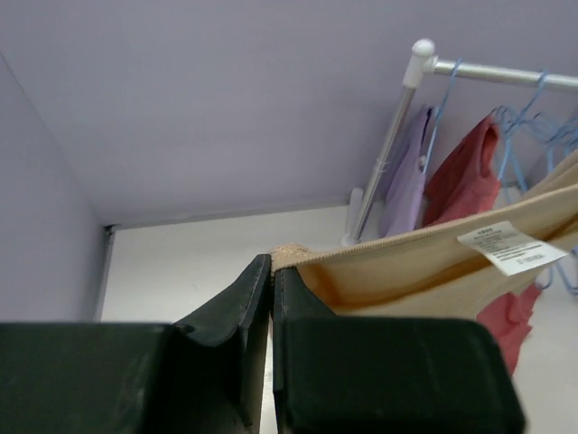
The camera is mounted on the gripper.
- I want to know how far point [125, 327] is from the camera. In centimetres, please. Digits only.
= 3.4
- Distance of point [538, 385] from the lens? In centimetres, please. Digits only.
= 65.8
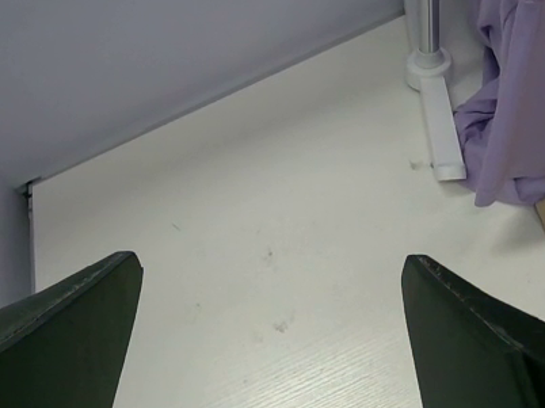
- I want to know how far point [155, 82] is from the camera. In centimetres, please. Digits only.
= 75.4
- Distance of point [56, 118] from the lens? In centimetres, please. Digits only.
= 74.6
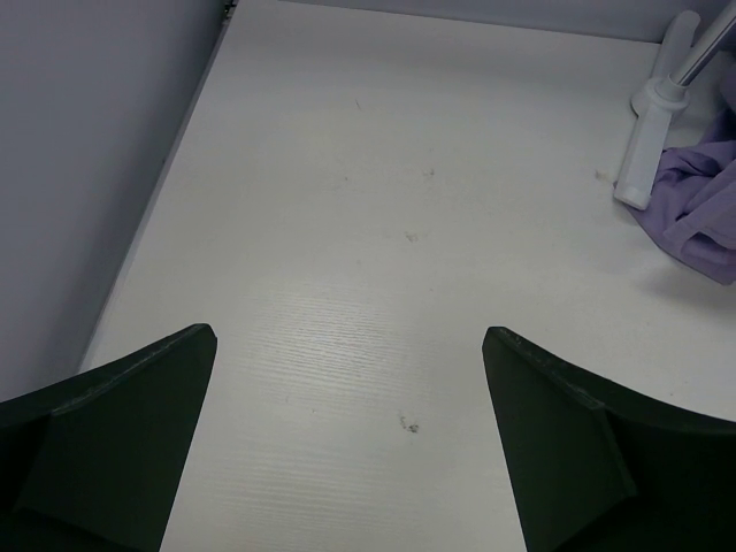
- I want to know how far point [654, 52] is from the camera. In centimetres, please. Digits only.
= 61.1
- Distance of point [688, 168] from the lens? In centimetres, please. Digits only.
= 49.0
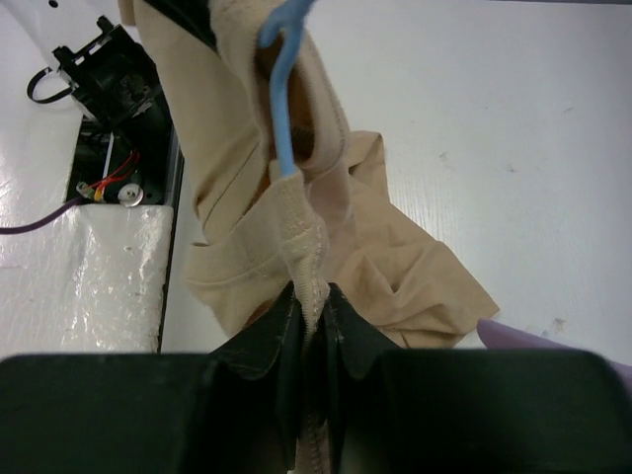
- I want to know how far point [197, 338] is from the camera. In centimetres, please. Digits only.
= 41.4
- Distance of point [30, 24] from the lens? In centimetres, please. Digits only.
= 32.8
